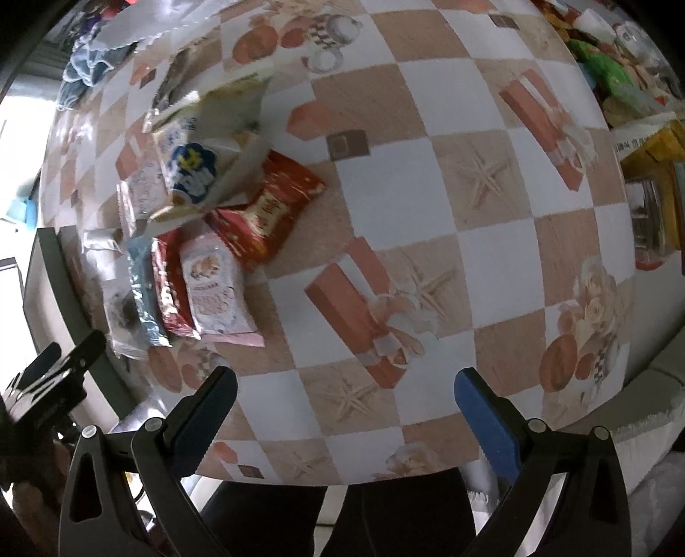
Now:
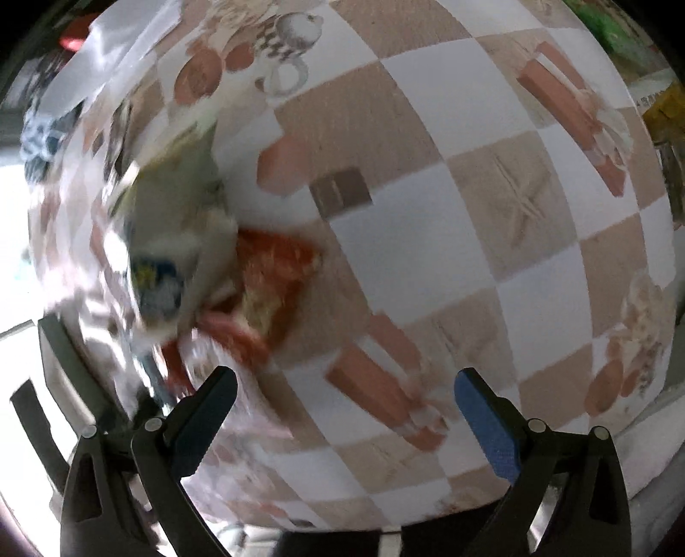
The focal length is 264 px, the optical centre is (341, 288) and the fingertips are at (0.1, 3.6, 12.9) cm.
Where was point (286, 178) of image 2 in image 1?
[309, 128]
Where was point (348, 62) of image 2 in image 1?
[373, 59]
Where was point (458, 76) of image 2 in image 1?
[452, 82]
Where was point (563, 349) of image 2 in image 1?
[517, 309]
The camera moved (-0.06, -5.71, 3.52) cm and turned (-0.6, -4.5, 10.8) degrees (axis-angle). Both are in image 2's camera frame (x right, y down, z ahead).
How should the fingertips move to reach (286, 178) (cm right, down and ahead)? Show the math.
Same point in image 1: (309, 128)
Lens distortion: too large to triangulate
Depth ≈ 15.2 cm
Right of the camera ≈ -3.4 cm
Down from the camera ≈ -6.9 cm
From the fingertips = (right, down, depth) − fingertips = (-3.4, -6.9, 15.2) − (0.1, 3.6, 12.9) = (-3.5, -10.5, 2.3) cm
Would the fingertips close on that exact spot? no
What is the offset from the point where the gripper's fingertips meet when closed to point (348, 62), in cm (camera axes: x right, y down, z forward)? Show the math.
Same point in image 1: (373, 59)
Lens distortion: too large to triangulate
Depth ≈ 12.5 cm
Right of the camera ≈ 0.5 cm
Down from the camera ≈ -14.8 cm
From the fingertips = (right, down, depth) − fingertips = (0.5, -14.8, 12.5) − (0.1, 3.6, 12.9) = (0.4, -18.4, -0.4) cm
Would the fingertips close on that exact spot? no
